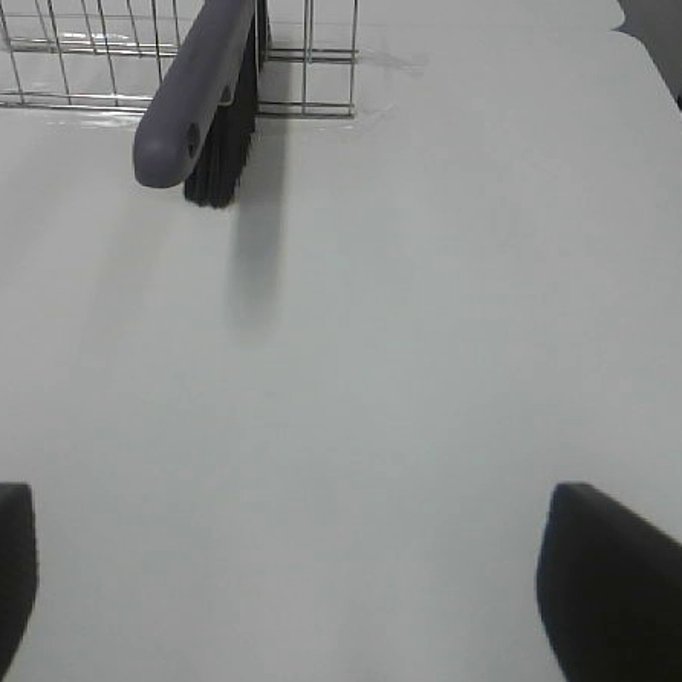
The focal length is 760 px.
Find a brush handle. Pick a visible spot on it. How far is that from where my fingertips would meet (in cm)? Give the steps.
Where the fingertips would meet: at (290, 539), depth ≈ 12.0 cm
Brush handle: at (199, 83), depth ≈ 39.5 cm
Forward = object depth − fingertip depth = 39.5 − 12.0 = 27.5 cm
Right of the fingertips ≈ -4.7 cm
Down from the fingertips ≈ -16.4 cm
Total distance = √(forward² + right² + down²) = √(27.5² + (-4.7)² + (-16.4)²) = 32.4 cm
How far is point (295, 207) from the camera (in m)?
0.534
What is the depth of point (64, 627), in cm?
34.3
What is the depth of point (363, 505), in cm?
38.4
